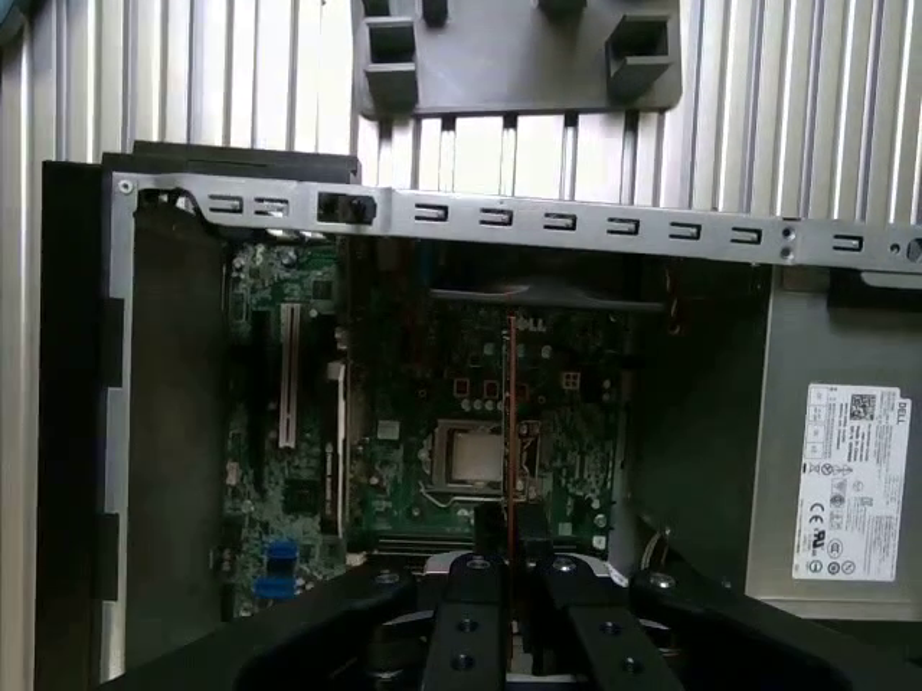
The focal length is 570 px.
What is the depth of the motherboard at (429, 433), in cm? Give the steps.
Physical size ≈ 24.5 cm
Edges: (228, 426), (617, 440)
Size in the image = √((617 − 228)² + (440 − 426)²) = 389 px
Depth = focal length × physical size / size in the image = 570 × 24.5 / 389 = 35.9 cm
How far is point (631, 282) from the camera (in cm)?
21.9
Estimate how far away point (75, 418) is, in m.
0.195
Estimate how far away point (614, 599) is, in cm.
10.6
